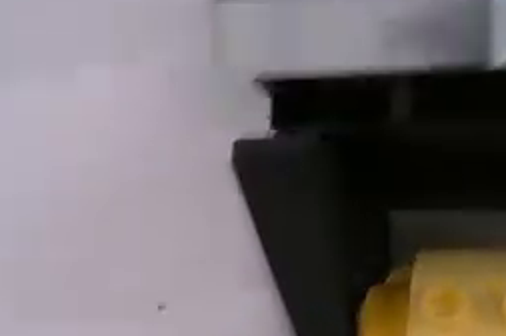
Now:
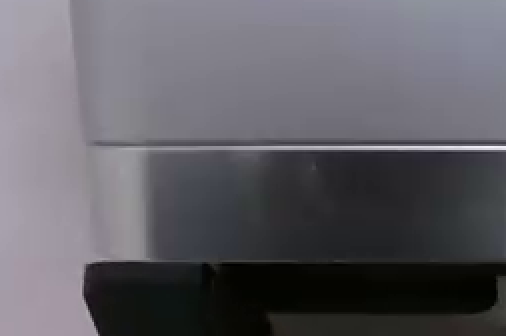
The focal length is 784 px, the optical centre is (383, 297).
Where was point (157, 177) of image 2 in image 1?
moved
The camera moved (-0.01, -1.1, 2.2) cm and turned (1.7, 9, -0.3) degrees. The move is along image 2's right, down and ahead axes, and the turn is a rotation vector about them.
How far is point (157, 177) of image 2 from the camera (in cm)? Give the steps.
In image 1: it moved, so can't triangulate
Depth by eye ≈ 6.7 cm
